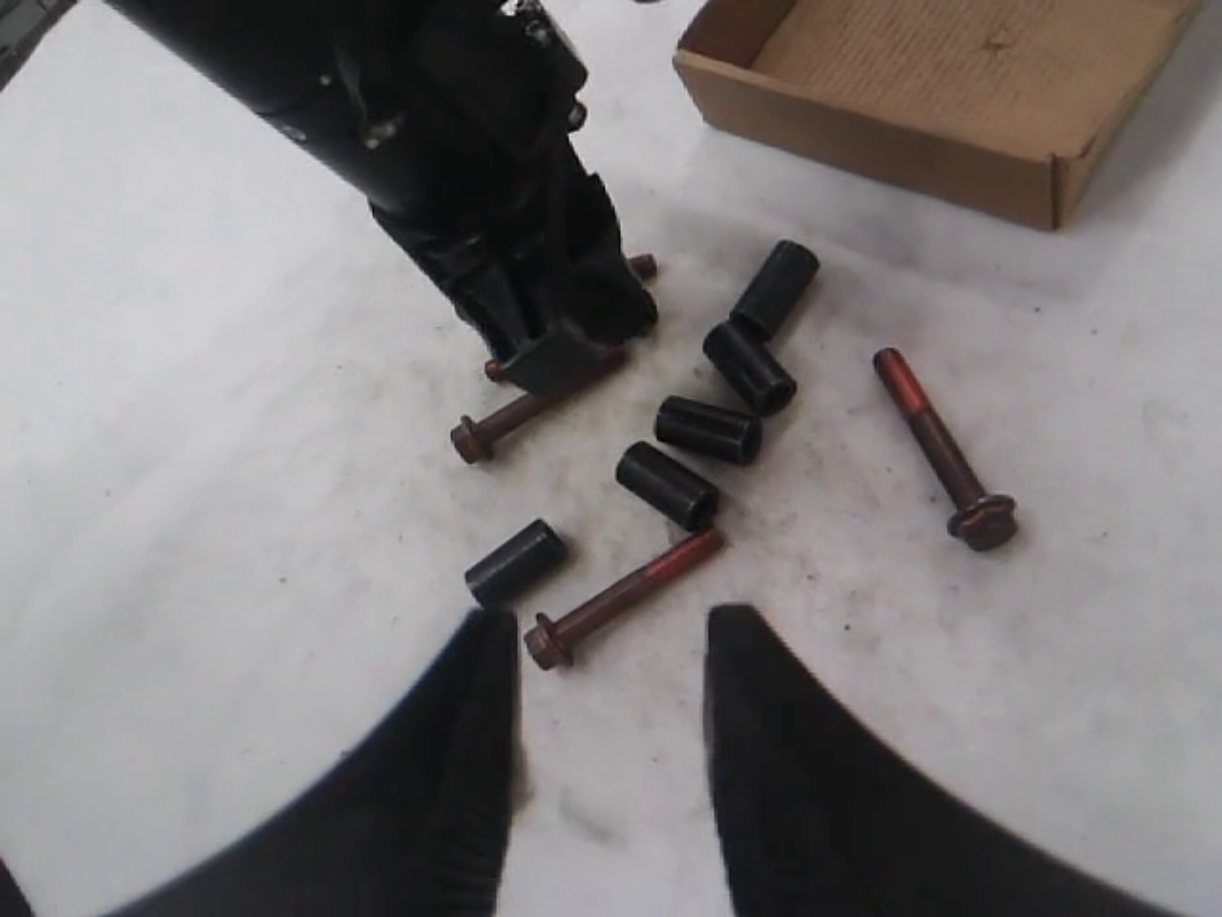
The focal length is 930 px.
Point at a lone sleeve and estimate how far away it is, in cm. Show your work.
Position in the image: (518, 562)
Edges: (474, 598), (558, 536)
Apparent size = √((558 - 474)² + (598 - 536)²) = 104 px
Physical size ≈ 3.7 cm
Depth = focal length · physical size / apparent size = 930 · 3.7 / 104 = 33.1 cm
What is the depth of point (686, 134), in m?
0.402
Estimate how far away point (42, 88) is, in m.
0.629
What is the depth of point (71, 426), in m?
0.472
